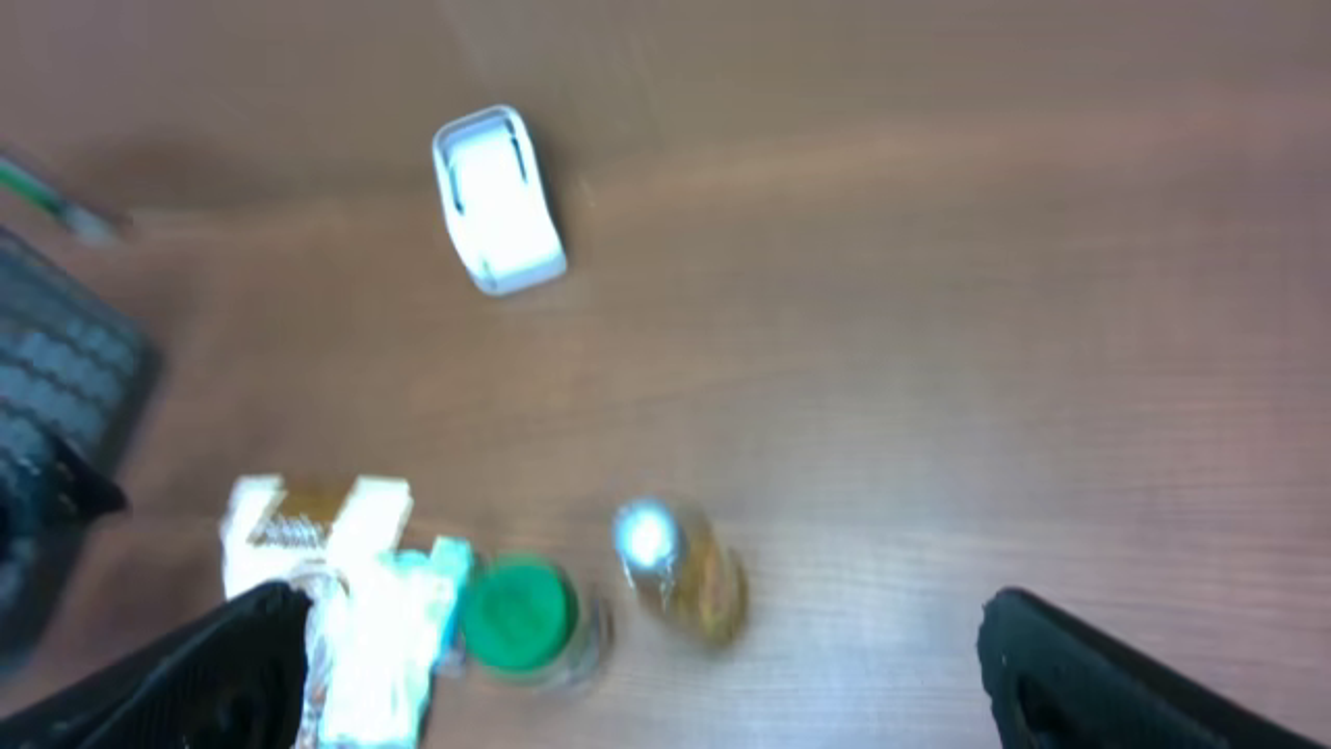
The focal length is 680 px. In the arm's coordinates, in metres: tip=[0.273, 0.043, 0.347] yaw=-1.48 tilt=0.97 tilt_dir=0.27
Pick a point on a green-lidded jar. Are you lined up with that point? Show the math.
Green-lidded jar: pixel (512, 621)
Going straight down, the gripper lands at: (808, 722)
Error right in the image ~ -0.158 m
Error up in the image ~ 0.050 m
Image right, in the arm's axes = (cos(yaw), sin(yaw)) = (cos(-1.48), sin(-1.48)) = (0.091, -0.996)
Image up, in the arm's axes = (-sin(yaw), cos(yaw)) = (0.996, 0.091)
Move = error right * image right + error up * image up = -0.158 * (0.091, -0.996) + 0.050 * (0.996, 0.091) = (0.035, 0.162) m
New position = tip + move = (0.273, 0.043) + (0.035, 0.162) = (0.308, 0.205) m
Length of the move = sqrt(0.035**2 + 0.162**2) = 0.166 m
Lined up (within 0.02 m)? 0.166 >= 0.02, so no
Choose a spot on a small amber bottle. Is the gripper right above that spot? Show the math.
Small amber bottle: pixel (676, 566)
Going straight down, the gripper lands at: (808, 722)
Error right in the image ~ -0.047 m
Error up in the image ~ 0.060 m
Image right, in the arm's axes = (cos(yaw), sin(yaw)) = (cos(-1.48), sin(-1.48)) = (0.091, -0.996)
Image up, in the arm's axes = (-sin(yaw), cos(yaw)) = (0.996, 0.091)
Move = error right * image right + error up * image up = -0.047 * (0.091, -0.996) + 0.060 * (0.996, 0.091) = (0.055, 0.052) m
New position = tip + move = (0.273, 0.043) + (0.055, 0.052) = (0.328, 0.095) m
Length of the move = sqrt(0.055**2 + 0.052**2) = 0.076 m
Lined up (within 0.02 m)? 0.076 >= 0.02, so no
